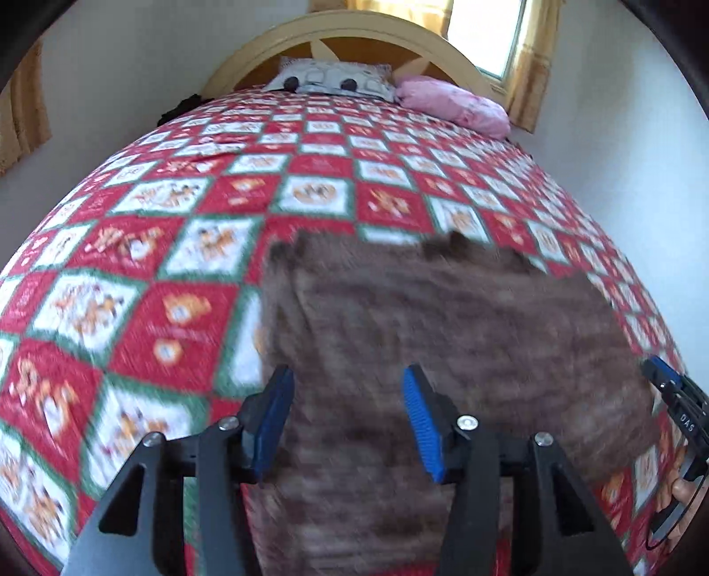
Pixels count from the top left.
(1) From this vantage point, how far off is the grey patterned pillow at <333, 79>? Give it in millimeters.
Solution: 951 mm.
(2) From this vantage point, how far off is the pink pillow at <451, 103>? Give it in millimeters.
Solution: 937 mm.
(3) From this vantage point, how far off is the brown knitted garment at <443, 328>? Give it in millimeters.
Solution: 193 mm.
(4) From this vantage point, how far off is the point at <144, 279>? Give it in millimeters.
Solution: 199 mm.
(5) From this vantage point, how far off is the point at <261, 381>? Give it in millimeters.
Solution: 162 mm.
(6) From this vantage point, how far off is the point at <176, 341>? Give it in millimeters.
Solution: 169 mm.
